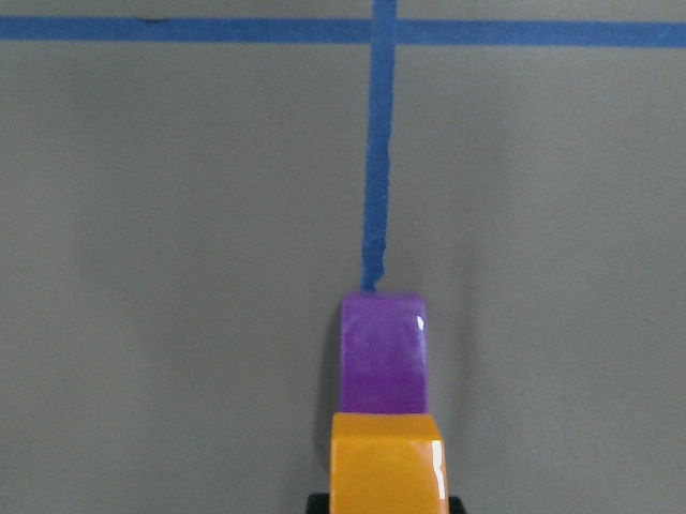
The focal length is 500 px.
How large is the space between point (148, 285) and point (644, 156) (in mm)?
209

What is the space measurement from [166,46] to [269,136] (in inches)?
2.23

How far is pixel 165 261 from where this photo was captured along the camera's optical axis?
0.688 ft

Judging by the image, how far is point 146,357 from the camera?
212mm

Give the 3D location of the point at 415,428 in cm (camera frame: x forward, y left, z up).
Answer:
(14.0, -2.0, -4.9)

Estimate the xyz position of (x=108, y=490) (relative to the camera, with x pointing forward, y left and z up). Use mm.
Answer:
(217, 103, -103)

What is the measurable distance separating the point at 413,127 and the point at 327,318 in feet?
0.28

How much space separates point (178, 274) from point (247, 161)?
2.21 inches

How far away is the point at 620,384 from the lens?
0.657 feet

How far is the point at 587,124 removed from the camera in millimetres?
196

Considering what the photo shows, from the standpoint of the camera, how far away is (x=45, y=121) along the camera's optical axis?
0.21m

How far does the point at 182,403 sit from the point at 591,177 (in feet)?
0.63

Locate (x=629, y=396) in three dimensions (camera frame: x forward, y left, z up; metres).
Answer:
(0.200, -0.116, -0.057)

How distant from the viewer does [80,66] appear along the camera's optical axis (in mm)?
207

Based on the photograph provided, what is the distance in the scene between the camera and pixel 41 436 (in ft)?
0.71

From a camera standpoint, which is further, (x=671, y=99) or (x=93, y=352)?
(x=93, y=352)

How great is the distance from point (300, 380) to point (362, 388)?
0.129 ft

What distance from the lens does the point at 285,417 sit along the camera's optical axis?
210 millimetres

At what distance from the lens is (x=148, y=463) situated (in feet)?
0.70
